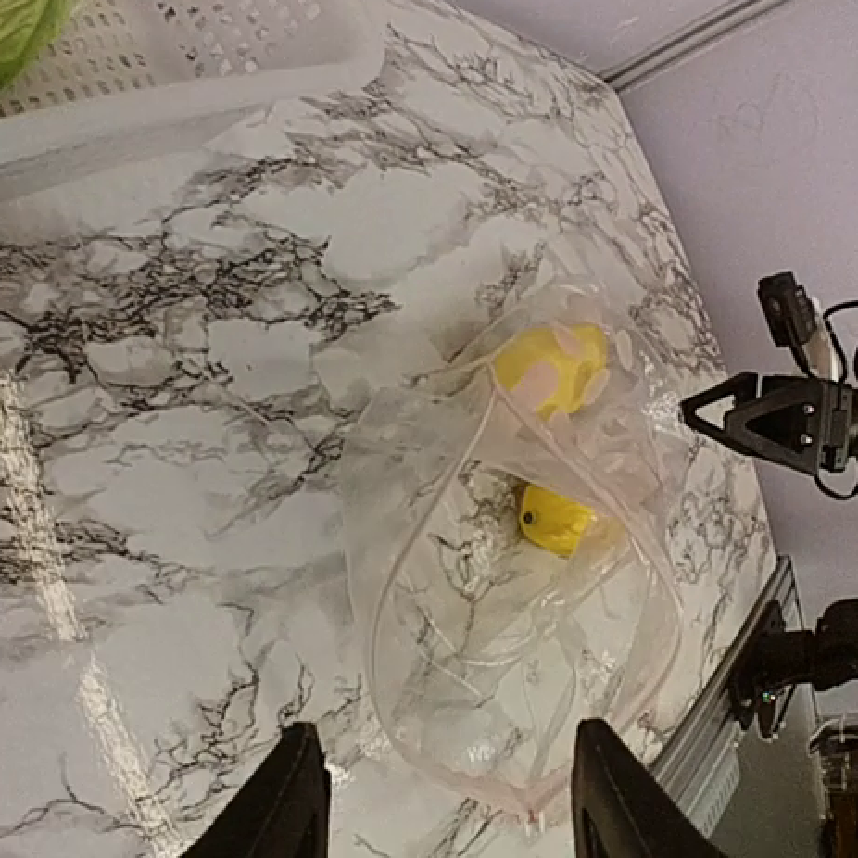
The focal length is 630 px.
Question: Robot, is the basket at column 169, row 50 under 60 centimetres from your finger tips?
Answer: yes

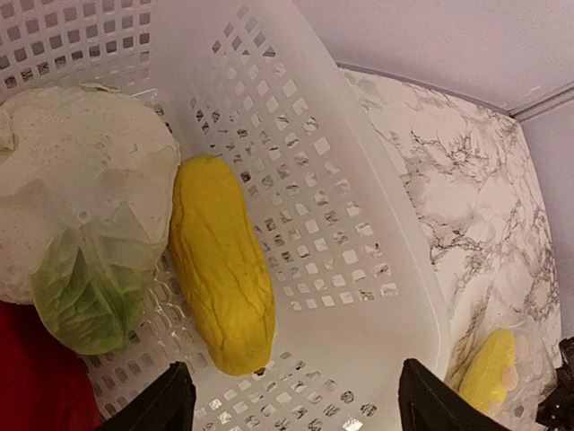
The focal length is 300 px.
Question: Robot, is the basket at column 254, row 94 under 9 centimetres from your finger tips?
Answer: no

